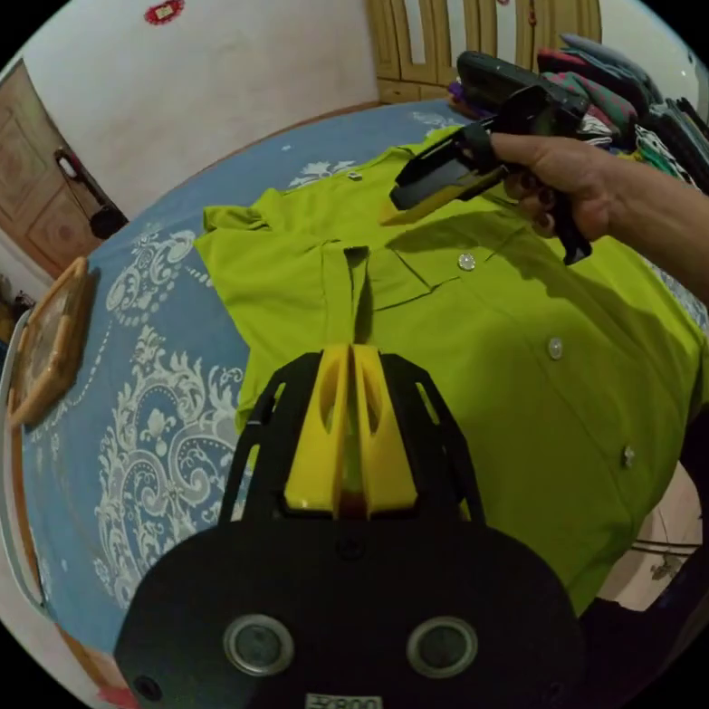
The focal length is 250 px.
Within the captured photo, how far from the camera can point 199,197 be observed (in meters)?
0.52

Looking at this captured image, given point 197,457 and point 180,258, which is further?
point 180,258

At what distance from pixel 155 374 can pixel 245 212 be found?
302mm

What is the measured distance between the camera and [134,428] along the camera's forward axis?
28.9cm

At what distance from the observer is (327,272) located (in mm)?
313

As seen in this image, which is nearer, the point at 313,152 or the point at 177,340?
the point at 177,340

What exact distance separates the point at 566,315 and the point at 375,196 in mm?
362

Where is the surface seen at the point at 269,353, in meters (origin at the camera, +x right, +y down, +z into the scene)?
(-0.100, -0.001, 0.289)

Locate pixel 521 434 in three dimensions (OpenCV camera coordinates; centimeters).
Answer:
(17.0, 8.1, 22.0)

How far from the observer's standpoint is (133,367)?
1.103 ft

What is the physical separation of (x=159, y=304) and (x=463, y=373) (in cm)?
50.5

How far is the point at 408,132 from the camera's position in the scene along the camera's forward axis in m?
0.52

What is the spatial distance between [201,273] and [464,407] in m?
0.46

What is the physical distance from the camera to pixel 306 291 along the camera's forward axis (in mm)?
305

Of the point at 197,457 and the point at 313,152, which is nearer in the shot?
the point at 197,457

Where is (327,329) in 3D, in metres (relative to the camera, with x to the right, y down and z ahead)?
(-0.031, -0.029, 0.286)

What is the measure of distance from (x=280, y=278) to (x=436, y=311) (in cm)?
20.2

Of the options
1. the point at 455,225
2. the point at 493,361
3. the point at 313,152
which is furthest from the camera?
the point at 313,152

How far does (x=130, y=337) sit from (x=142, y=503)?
29.9cm

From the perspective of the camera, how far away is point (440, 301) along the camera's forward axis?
0.977ft

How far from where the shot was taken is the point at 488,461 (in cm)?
21.6

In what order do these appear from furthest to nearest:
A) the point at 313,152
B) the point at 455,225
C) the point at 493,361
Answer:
the point at 313,152, the point at 455,225, the point at 493,361

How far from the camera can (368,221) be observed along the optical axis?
377 millimetres
